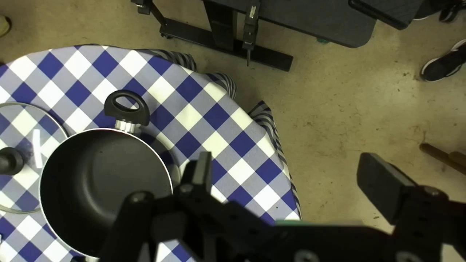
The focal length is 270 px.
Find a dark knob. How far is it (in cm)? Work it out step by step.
Pixel: (12, 162)
Edge pixels: (12, 147), (12, 175)
Size in pixels = 175 - 147 = 28 px
Real size ≈ 5.6 cm
Distance from the camera = focal length × real size / size in pixels = 270 × 5.6 / 28 = 54.0 cm
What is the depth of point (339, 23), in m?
0.420
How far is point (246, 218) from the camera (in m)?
0.091
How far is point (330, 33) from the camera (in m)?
0.422
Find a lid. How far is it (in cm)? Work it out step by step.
Pixel: (33, 134)
Edge pixels: (33, 106), (33, 211)
Size in pixels = 211 - 106 = 105 px
Real size ≈ 23.3 cm
Distance from the camera = focal length × real size / size in pixels = 270 × 23.3 / 105 = 59.9 cm
